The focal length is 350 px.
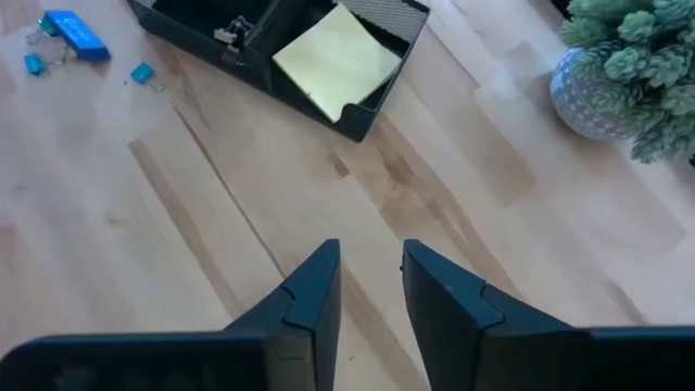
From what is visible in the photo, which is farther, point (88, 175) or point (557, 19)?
point (557, 19)

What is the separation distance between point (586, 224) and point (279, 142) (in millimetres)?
265

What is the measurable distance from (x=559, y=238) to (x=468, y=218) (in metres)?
0.08

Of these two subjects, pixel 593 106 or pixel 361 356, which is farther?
pixel 593 106

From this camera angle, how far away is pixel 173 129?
0.27m

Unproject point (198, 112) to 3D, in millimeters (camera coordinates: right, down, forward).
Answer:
(-116, -65, 278)

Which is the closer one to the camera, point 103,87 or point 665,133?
point 665,133

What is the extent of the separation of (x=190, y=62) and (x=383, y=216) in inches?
7.91

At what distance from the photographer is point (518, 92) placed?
0.32 metres

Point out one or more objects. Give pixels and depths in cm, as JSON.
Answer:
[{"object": "plant", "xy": [630, 65], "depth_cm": 21.6}, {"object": "organizer", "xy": [207, 38], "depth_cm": 28.1}]

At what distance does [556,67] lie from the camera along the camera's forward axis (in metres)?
0.31

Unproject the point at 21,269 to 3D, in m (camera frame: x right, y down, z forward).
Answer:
(-0.219, 0.051, 0.236)

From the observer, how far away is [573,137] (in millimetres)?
316

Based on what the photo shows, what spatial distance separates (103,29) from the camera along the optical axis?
0.28 m

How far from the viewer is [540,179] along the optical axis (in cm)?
30.1

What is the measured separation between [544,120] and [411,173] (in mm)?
138

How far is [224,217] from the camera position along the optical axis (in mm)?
261

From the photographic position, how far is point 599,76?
9.99 inches
